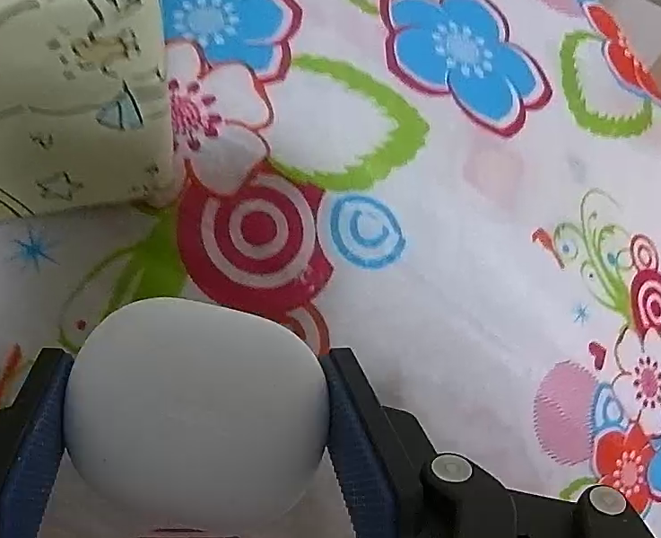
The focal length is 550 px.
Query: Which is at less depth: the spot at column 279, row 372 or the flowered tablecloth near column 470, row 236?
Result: spot at column 279, row 372
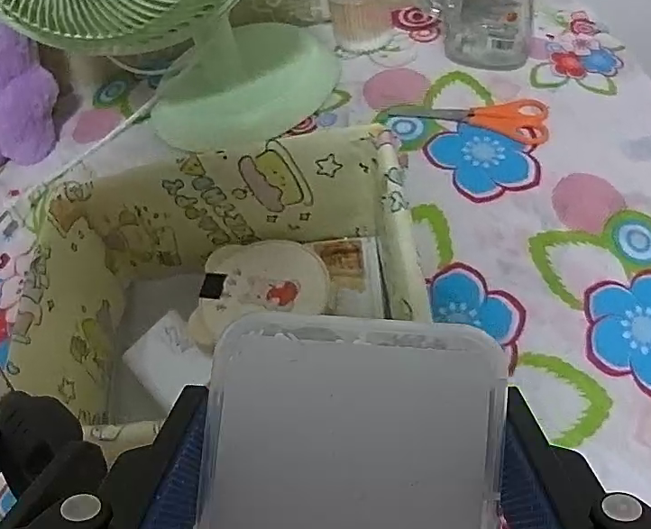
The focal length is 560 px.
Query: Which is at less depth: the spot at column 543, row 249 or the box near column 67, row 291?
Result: box near column 67, row 291
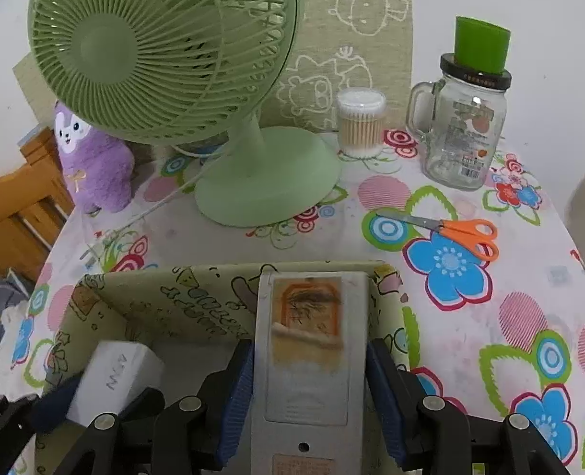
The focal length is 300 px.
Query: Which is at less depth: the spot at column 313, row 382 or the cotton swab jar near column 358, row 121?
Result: spot at column 313, row 382
